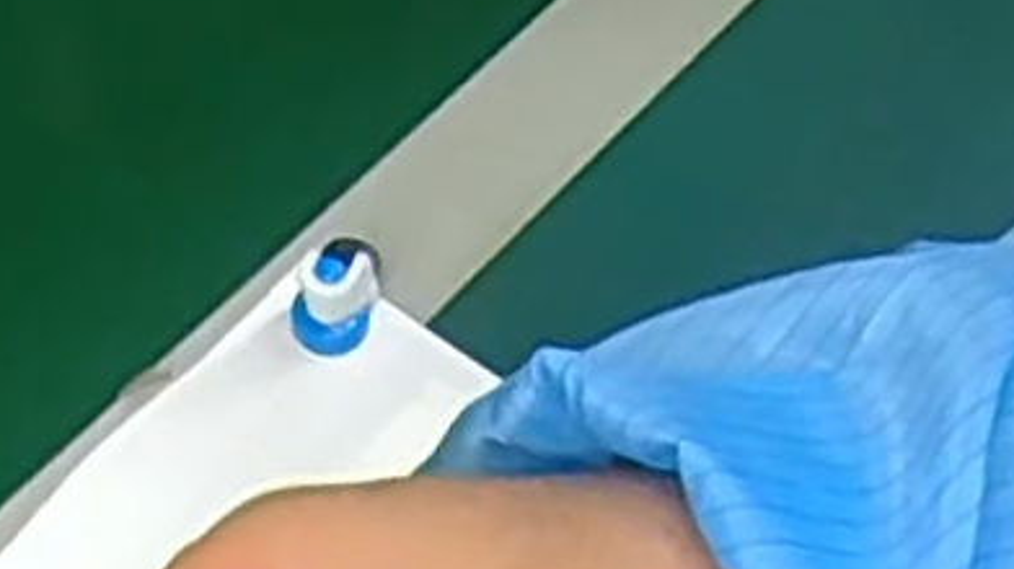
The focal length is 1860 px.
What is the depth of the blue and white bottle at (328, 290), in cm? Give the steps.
Opposite edges: (334, 238), (334, 357)
True size ≈ 2.8 cm
Size in the image = 357 - 238 = 119 px
Distance = focal length * true size / size in the image = 1860 * 2.8 / 119 = 43.8 cm
